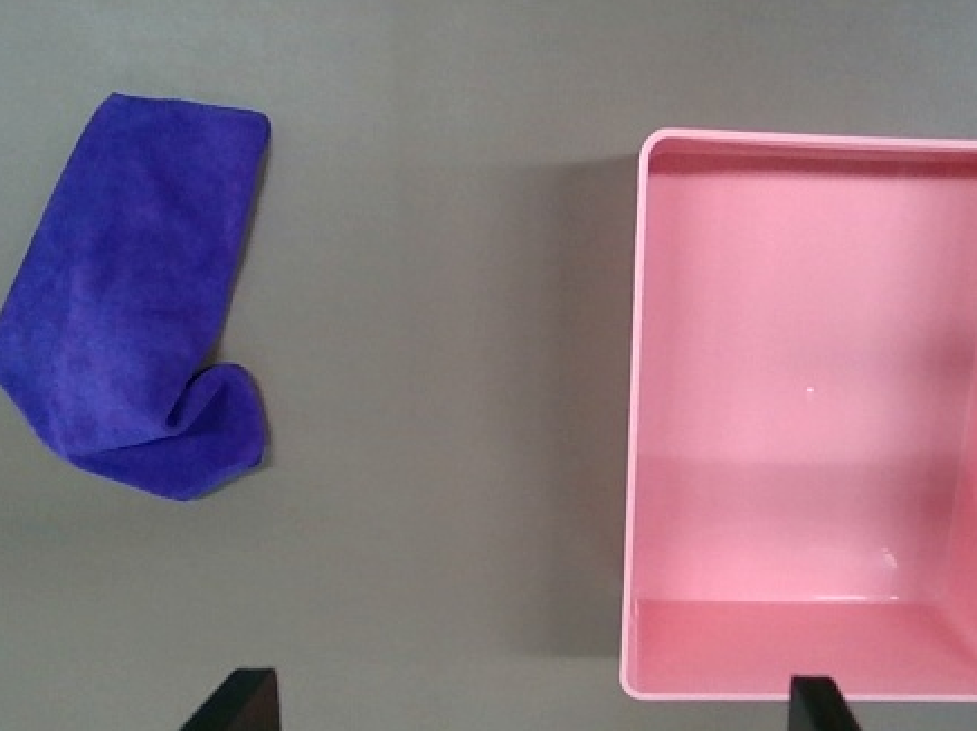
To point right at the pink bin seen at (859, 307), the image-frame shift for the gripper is up.
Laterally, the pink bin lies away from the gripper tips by 0.179 m to the right.
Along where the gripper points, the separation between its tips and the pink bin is 0.391 m.
